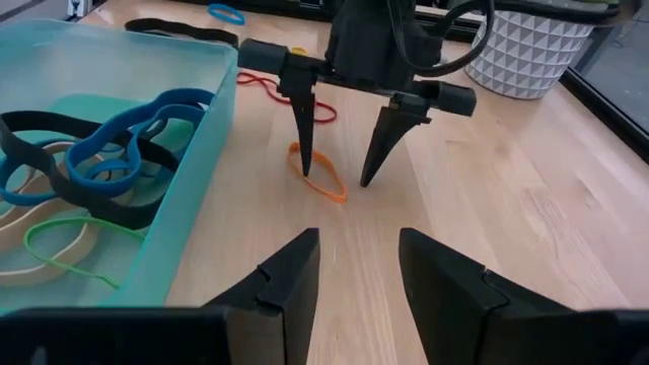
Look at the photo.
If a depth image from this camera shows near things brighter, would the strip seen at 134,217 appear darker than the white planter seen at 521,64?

No.

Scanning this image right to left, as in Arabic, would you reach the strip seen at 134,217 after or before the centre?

After.

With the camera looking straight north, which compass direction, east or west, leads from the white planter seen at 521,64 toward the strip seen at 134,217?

West.

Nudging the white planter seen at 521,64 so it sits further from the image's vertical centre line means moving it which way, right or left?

Right.

